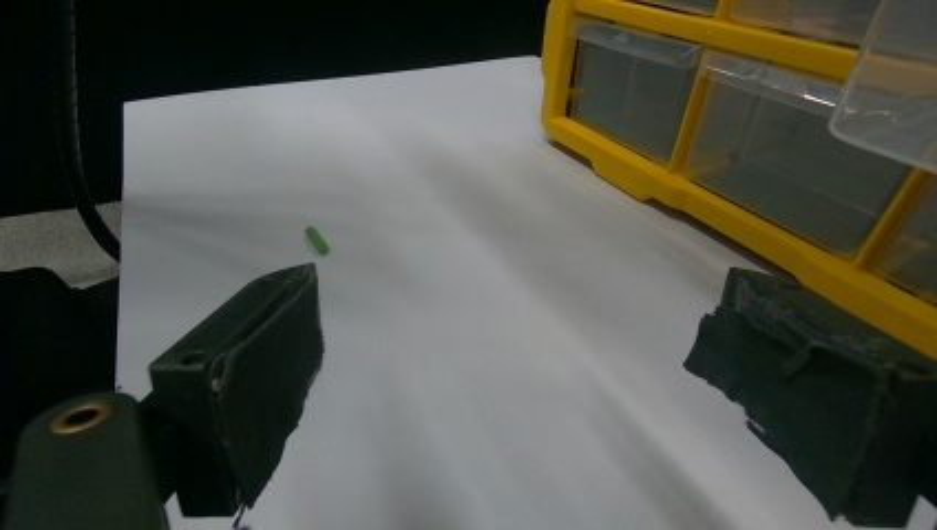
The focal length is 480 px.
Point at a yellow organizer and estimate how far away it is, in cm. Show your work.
Location: (732, 82)
Edges: (717, 229), (817, 42)
Size in pixels = sqrt((817 - 717)**2 + (229 - 42)**2) = 212 px
Real size ~ 11.0 cm
Depth = focal length * real size / size in pixels = 480 * 11.0 / 212 = 24.9 cm
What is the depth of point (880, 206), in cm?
22.9
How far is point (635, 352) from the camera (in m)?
0.227
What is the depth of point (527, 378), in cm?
21.3
